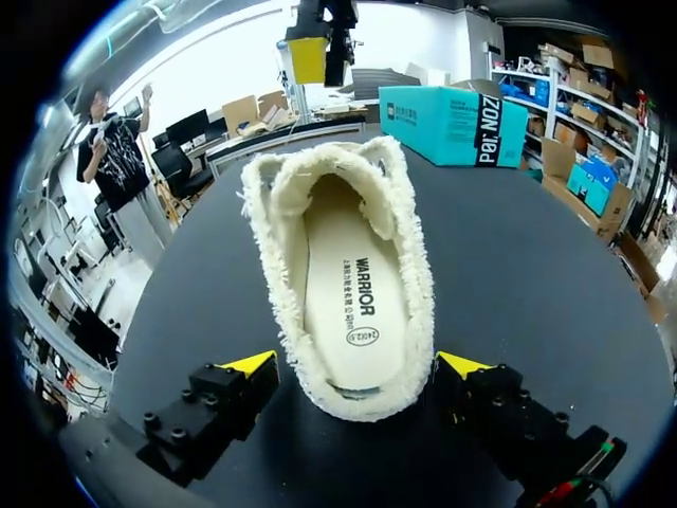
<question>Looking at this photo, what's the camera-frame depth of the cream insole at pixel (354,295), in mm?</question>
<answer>Roughly 113 mm</answer>
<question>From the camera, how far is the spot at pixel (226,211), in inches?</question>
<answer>Roughly 11.9 in</answer>
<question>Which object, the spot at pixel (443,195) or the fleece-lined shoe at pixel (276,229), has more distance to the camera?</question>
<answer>The spot at pixel (443,195)</answer>
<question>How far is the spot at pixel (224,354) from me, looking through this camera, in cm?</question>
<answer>Roughly 13.8 cm</answer>
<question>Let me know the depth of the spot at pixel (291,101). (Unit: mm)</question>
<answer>Roughly 1103 mm</answer>
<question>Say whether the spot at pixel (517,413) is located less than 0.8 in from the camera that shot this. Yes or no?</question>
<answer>No</answer>
